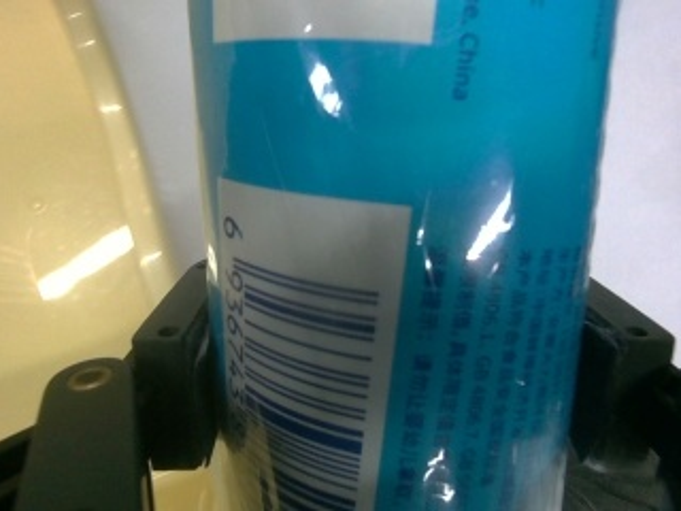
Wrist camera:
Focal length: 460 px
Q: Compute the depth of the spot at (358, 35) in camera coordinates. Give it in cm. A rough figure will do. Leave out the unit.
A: 5
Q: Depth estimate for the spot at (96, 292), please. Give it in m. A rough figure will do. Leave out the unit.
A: 0.28
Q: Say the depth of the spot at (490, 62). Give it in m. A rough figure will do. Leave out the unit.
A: 0.05
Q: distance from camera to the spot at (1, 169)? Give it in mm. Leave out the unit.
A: 278
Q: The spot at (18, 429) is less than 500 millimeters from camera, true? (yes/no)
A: yes
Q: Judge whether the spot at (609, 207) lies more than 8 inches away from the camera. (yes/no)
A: yes
